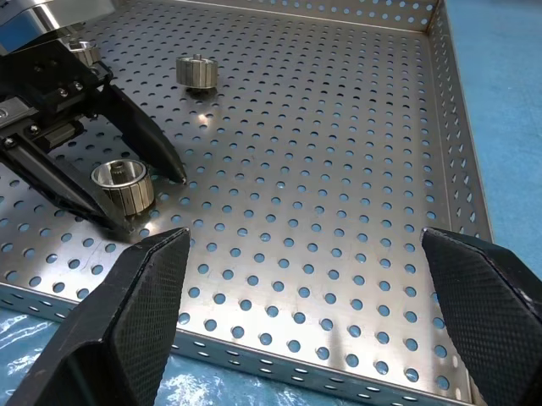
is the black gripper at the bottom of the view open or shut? it's open, with its two fingers spread wide apart.
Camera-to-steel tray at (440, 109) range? 274 mm.
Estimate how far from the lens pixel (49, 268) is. 186 mm.
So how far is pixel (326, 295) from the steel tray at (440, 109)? 193 mm.
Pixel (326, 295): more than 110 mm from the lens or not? Yes.
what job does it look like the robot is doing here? it looks like robot grippers are picking up or placing small ridged metal parts.
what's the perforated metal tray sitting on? it's sitting on a blue surface.
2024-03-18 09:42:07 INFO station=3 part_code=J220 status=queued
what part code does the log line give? the part code is J220.
